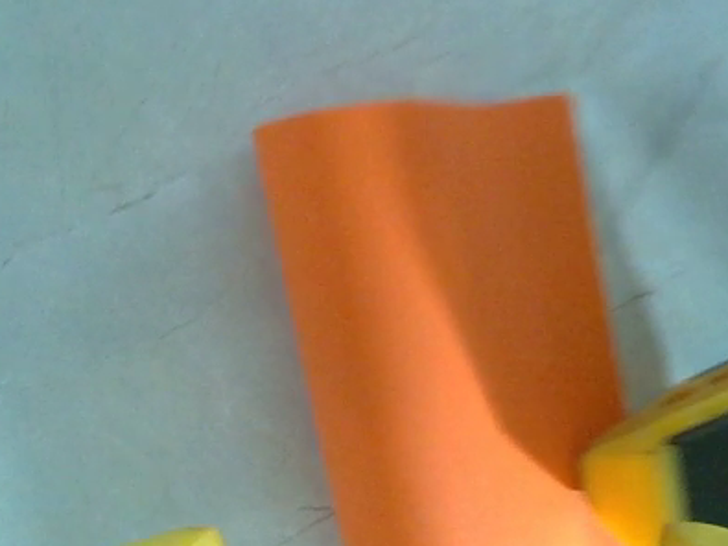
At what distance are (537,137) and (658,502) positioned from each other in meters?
0.09

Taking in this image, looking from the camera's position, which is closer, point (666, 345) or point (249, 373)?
point (249, 373)

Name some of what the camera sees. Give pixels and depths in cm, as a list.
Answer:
- paper (428, 345): 16.5 cm

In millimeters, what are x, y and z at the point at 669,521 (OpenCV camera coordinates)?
(63, 51, 143)

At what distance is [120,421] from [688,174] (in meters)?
0.15

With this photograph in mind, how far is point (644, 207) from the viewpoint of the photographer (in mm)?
183

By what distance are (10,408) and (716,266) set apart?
0.566 ft

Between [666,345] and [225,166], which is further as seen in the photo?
[666,345]

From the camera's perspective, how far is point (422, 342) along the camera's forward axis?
165 mm

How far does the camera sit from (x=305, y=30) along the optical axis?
16.1 centimetres

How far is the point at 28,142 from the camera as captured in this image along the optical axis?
148mm

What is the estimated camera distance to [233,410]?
15.8 cm

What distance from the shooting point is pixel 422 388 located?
165 millimetres

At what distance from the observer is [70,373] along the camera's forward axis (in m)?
0.15

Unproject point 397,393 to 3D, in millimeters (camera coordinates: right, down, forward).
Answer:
(8, 27, 163)

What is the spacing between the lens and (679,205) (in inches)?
7.31

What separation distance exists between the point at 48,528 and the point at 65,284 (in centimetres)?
4.9
